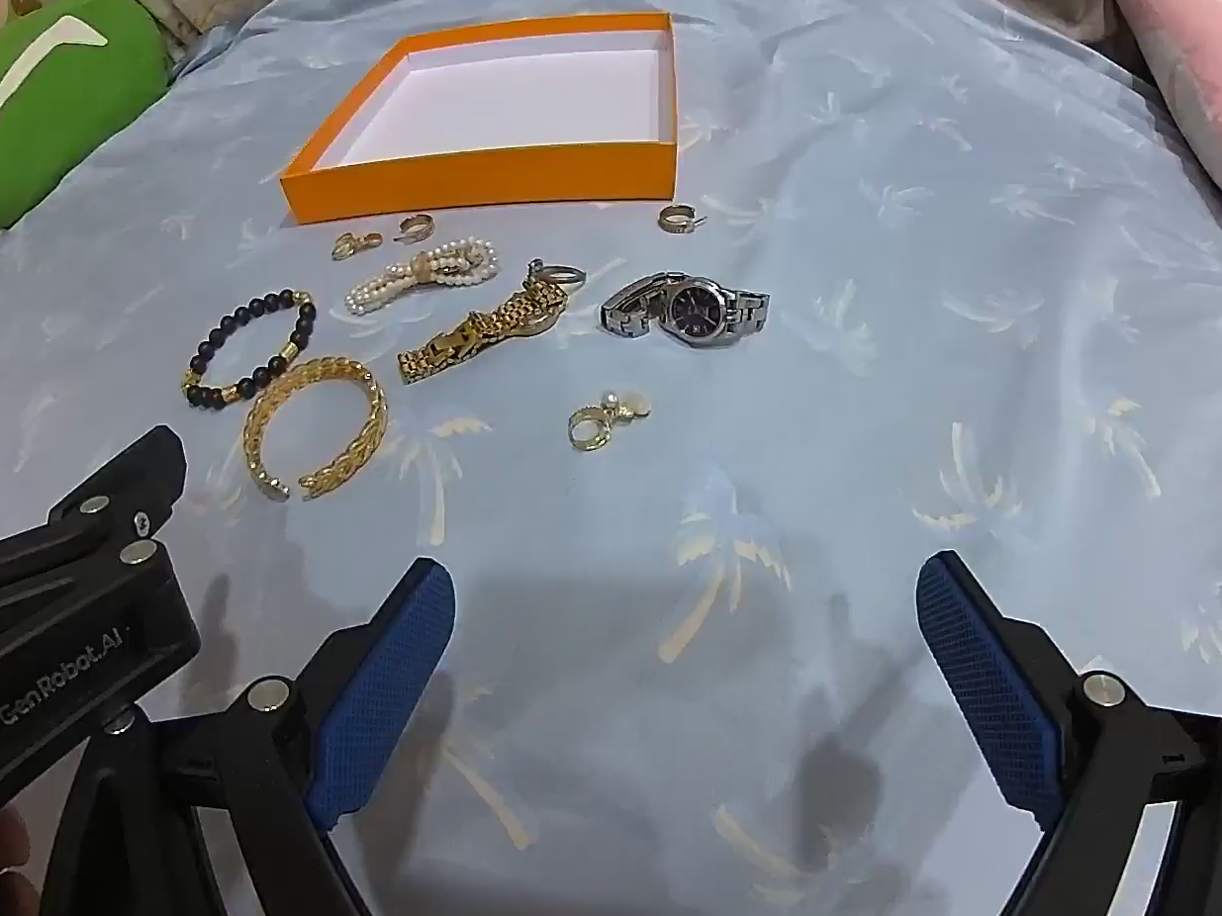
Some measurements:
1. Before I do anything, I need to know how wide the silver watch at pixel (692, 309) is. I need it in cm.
approximately 2.3cm
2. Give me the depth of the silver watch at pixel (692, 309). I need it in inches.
approximately 8.7in
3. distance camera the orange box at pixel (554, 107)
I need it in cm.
approximately 34.4cm
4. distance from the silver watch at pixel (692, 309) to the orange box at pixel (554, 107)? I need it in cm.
approximately 21.1cm
